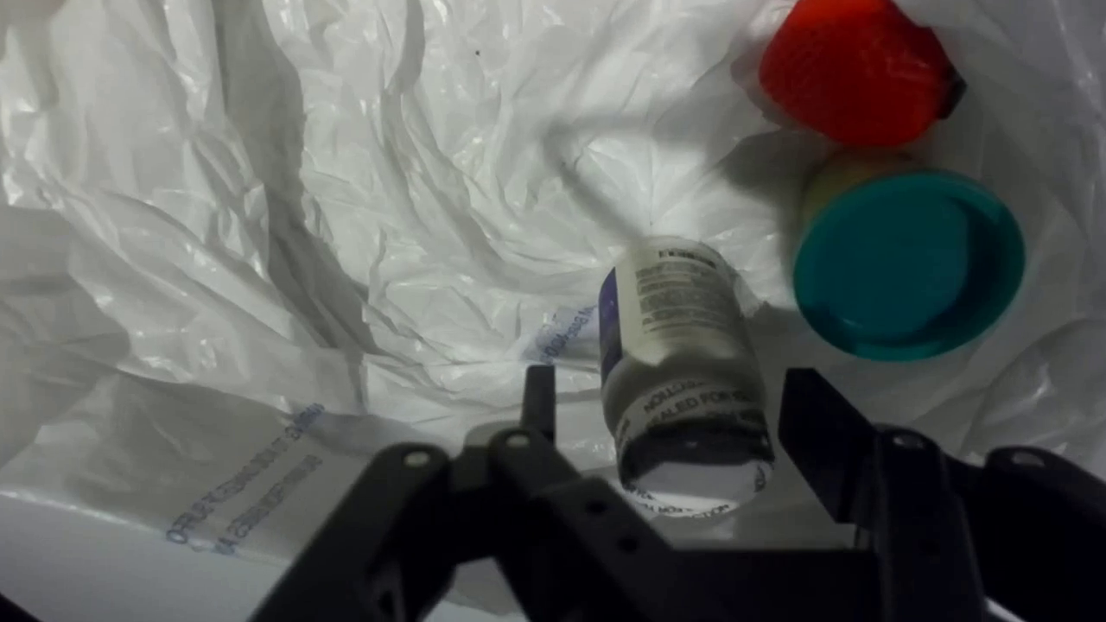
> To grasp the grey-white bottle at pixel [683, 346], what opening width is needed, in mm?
44
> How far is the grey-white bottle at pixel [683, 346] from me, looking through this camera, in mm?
173
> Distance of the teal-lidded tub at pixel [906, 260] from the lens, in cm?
15.9
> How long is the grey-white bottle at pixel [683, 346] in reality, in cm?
9.0
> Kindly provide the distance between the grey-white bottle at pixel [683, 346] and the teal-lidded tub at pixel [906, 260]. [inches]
2.3
